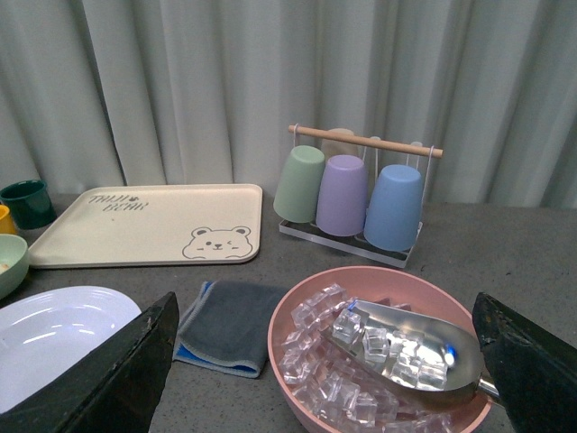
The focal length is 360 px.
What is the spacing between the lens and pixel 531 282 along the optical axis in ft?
1.762

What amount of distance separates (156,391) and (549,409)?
0.088 meters

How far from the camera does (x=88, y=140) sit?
71.8 centimetres

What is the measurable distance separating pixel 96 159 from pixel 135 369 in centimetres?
77.9

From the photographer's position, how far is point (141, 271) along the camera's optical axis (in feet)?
1.851

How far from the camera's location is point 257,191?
77.6 cm

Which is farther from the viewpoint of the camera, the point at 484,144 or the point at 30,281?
the point at 484,144

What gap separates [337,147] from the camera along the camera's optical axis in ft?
2.039

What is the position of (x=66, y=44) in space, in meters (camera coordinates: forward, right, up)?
(0.621, -0.389, 0.308)

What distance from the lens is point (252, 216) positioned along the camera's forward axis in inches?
27.57

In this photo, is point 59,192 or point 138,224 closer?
point 138,224

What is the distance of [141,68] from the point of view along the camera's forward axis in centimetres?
65.4

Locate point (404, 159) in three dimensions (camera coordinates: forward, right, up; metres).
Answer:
(0.598, 0.192, 0.103)

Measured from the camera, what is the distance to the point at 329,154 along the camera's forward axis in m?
0.635

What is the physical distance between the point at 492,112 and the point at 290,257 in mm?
470

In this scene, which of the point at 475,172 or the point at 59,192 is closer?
the point at 475,172

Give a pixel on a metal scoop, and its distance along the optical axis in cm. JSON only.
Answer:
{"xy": [407, 348], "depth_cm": 33.0}

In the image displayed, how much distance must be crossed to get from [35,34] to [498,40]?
0.797 meters
